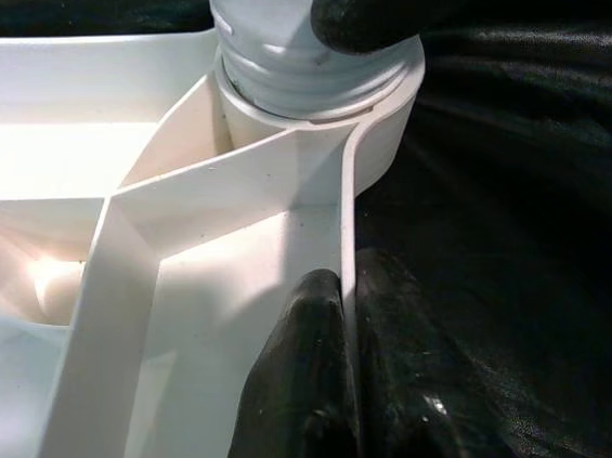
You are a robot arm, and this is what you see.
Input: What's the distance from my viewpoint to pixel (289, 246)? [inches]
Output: Close to 5.7 in.
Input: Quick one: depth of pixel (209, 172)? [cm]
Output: Roughly 12.5 cm.
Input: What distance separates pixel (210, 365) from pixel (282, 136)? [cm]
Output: Straight line: 6.7 cm.
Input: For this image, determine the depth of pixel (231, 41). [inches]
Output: Approximately 4.4 in.
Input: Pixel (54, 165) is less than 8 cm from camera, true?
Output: no
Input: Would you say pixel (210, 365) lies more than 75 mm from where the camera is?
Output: yes
